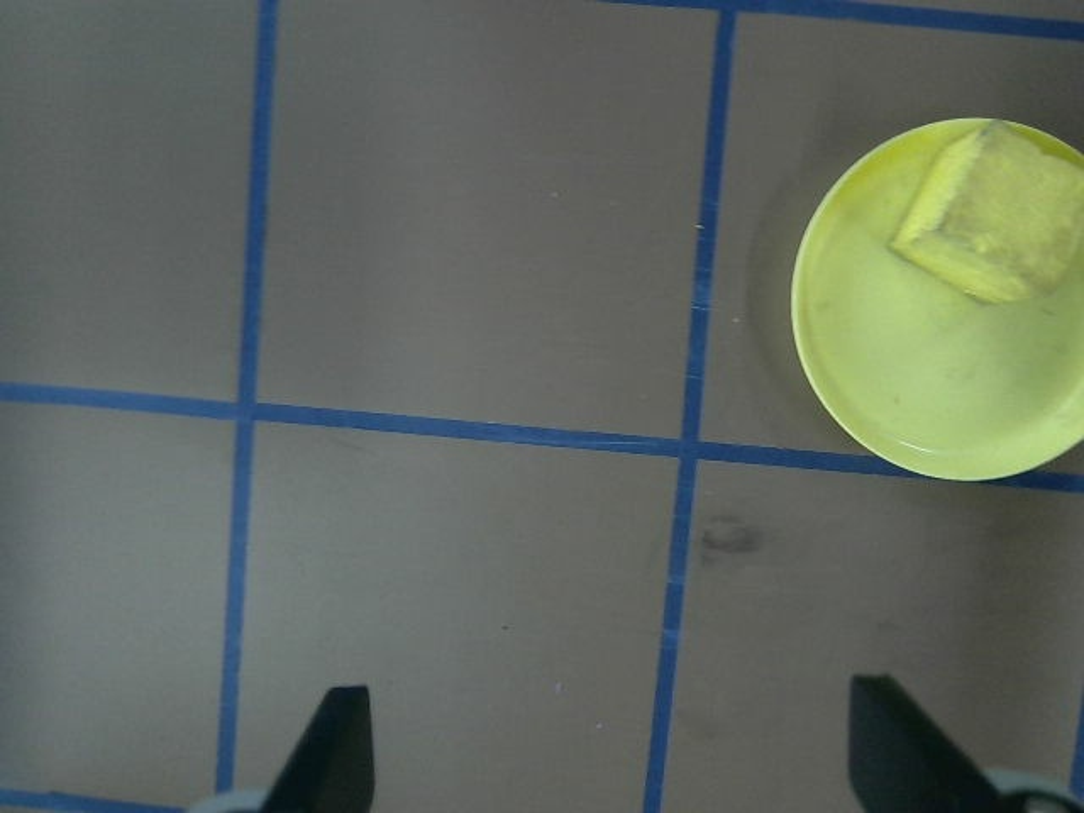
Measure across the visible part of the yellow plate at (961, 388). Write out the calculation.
Actual span ≈ 18.4 cm
Edges: (847, 172), (1036, 464)
Span in pixels = sqrt((1036 - 847)^2 + (464 - 172)^2) = 348 px
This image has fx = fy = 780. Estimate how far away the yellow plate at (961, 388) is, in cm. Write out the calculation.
Distance from the camera = focal length * actual span / span in pixels = 780 * 18.4 / 348 = 41.2 cm
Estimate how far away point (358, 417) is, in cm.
43.4
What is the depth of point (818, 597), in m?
0.436
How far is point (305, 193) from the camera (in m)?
0.425
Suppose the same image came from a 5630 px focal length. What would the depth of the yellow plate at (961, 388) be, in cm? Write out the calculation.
Distance from the camera = focal length * actual span / span in pixels = 5630 * 18.4 / 348 = 297.7 cm
